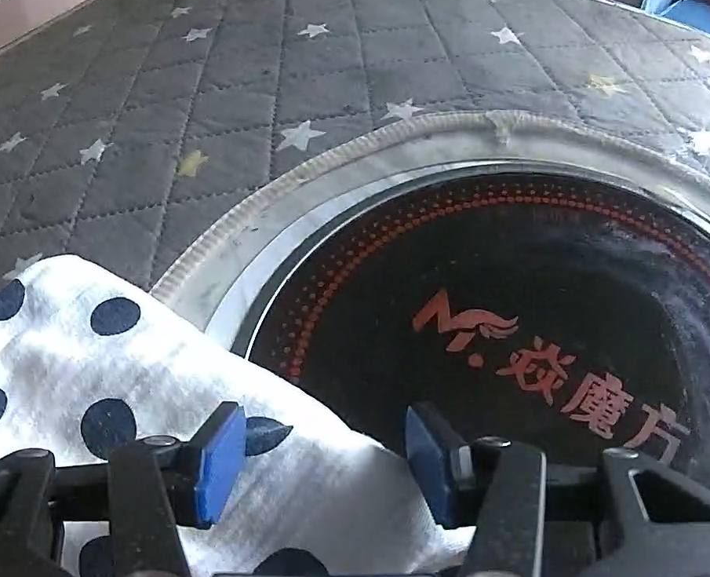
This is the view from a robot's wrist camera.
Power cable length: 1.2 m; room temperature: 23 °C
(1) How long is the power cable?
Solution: 1.2 m
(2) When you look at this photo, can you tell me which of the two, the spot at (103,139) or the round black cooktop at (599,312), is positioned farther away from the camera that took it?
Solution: Farther: the spot at (103,139)
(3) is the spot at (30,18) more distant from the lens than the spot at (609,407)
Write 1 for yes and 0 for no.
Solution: 1
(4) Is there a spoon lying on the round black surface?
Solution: No, there isn't
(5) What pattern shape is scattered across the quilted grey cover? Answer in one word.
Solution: Stars
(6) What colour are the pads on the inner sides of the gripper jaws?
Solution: Blue
